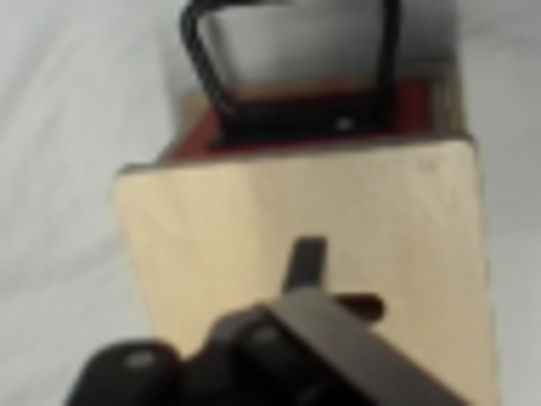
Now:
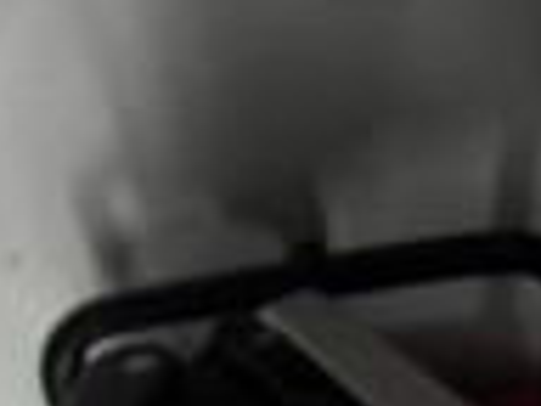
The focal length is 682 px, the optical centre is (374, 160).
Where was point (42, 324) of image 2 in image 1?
out of view
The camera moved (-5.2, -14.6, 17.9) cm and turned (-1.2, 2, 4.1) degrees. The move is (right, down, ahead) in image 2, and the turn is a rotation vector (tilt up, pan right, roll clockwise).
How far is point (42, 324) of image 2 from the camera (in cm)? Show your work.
In image 1: out of view, so can't triangulate
Depth ≈ 16.6 cm
